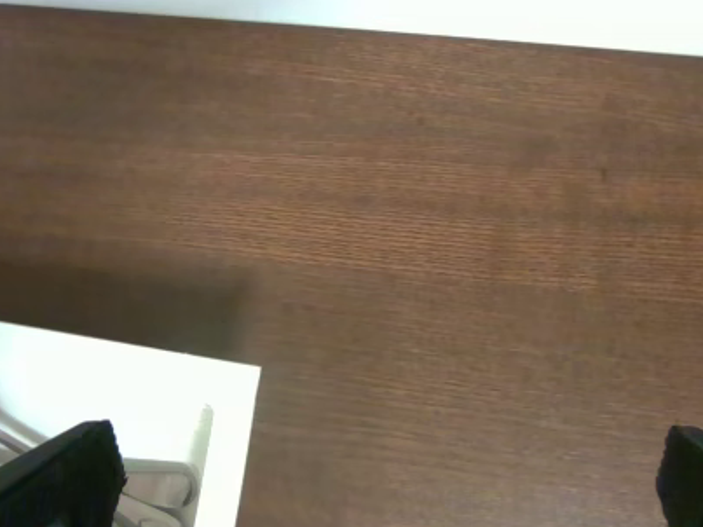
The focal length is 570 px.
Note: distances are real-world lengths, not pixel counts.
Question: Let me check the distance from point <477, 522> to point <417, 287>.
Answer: 13 centimeters

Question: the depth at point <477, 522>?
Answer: 30 centimeters

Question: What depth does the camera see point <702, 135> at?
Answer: 31 centimeters

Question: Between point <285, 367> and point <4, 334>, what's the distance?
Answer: 14 centimeters

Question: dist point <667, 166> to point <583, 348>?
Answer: 12 centimeters

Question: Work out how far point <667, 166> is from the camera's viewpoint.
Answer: 31 centimeters

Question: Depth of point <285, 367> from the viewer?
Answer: 32 centimeters

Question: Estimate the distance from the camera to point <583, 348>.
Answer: 30 centimeters

